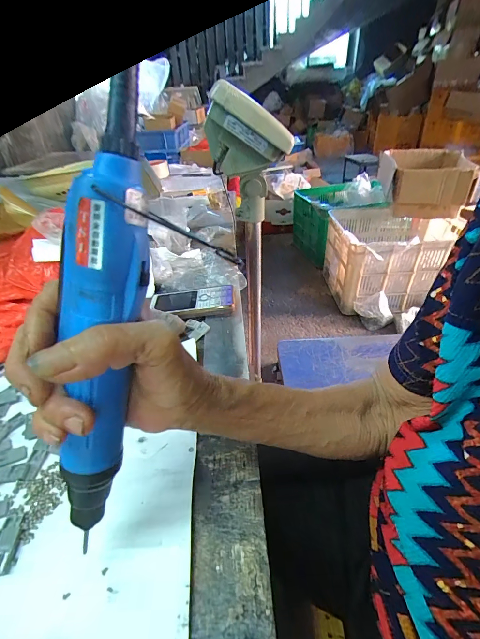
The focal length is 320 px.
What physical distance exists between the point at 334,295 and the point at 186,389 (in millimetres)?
1551

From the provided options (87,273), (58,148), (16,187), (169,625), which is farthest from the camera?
(58,148)

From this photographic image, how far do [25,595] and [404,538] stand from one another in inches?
10.03

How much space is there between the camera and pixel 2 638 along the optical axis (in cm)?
19.2

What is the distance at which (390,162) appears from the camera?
5.730ft

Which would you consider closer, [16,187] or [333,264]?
[16,187]

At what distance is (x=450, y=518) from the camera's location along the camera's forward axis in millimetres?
198

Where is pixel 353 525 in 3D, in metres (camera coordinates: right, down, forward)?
(0.108, 0.195, 0.302)

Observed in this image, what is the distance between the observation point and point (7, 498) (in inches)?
10.39

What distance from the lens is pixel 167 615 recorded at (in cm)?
19.5

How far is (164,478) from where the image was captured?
0.26 metres

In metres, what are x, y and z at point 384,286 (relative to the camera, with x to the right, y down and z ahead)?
(0.667, -0.150, 1.469)

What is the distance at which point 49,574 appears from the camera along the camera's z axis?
0.22 m

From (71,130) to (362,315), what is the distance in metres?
1.67

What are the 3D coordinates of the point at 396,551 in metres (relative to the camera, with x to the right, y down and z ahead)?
(0.115, 0.170, 0.235)

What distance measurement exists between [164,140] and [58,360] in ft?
5.64

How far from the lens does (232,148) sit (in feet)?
1.90

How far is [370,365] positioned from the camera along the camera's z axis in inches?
43.79

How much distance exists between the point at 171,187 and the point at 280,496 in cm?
117.4

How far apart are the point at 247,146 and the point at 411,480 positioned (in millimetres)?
562

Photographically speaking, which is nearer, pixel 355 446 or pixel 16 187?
pixel 355 446

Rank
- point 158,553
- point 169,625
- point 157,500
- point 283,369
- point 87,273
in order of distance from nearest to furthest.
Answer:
1. point 87,273
2. point 169,625
3. point 158,553
4. point 157,500
5. point 283,369

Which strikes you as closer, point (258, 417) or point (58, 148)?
point (258, 417)
